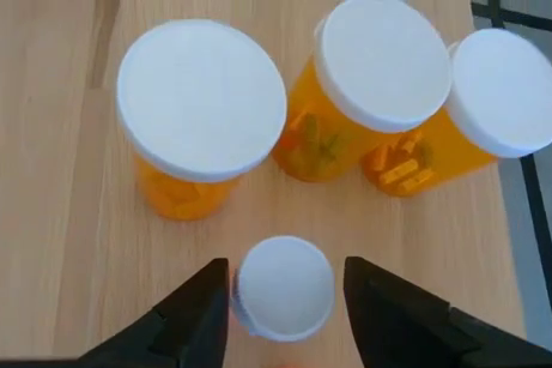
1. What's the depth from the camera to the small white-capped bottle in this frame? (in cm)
approx. 9.7 centimeters
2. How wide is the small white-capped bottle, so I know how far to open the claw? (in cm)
approx. 2.6 centimeters
